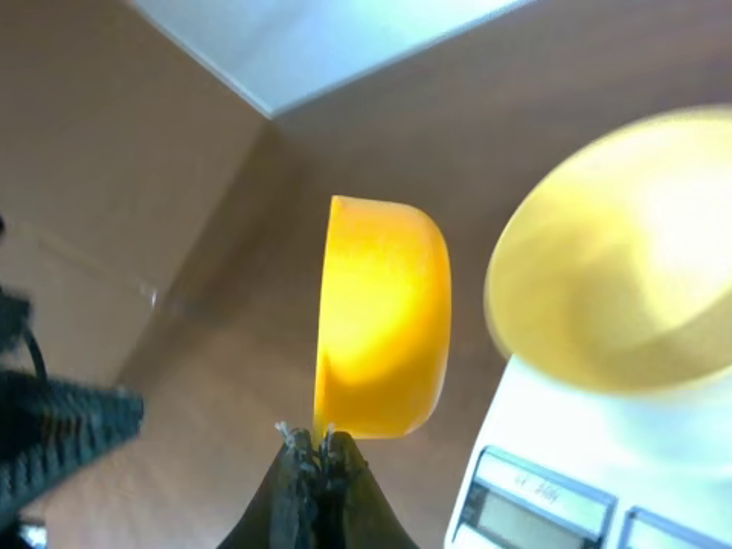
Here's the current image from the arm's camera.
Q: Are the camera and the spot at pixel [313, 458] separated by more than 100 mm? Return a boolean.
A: False
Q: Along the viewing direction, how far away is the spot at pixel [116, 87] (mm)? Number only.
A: 803
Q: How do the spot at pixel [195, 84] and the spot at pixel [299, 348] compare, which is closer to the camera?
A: spot at pixel [299, 348]
